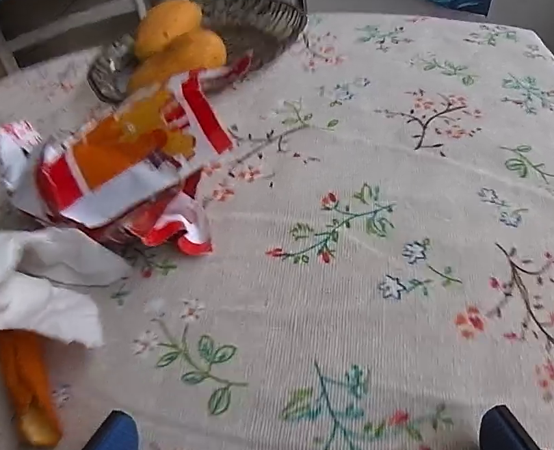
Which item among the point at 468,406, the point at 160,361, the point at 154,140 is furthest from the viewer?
the point at 154,140

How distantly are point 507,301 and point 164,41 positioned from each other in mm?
259

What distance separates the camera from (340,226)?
0.162 m

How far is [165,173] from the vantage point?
163 millimetres

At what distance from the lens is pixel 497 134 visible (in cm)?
18.7

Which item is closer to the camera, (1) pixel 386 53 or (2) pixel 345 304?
(2) pixel 345 304

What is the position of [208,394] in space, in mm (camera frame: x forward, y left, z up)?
(125, 22, -53)

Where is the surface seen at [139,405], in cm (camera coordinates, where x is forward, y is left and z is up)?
(12.5, 4.7, -5.8)

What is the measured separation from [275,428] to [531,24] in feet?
3.974

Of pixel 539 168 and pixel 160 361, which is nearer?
pixel 160 361

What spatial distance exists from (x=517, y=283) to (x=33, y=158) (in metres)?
0.199

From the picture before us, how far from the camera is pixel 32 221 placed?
0.197 meters

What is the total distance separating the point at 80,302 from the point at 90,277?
21 millimetres

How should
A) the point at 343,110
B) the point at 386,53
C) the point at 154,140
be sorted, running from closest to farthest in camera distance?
the point at 154,140 → the point at 343,110 → the point at 386,53

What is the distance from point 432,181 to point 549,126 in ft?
0.287

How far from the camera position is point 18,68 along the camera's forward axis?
4.202 feet

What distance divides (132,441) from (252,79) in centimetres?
20.9

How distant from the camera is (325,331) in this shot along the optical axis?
0.133 m

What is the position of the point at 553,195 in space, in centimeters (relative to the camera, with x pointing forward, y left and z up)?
(15.7, -12.0, 1.8)

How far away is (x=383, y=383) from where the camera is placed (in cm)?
11.8

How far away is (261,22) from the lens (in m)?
0.297

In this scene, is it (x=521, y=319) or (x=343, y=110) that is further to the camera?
(x=343, y=110)

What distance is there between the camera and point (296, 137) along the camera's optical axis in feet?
0.666
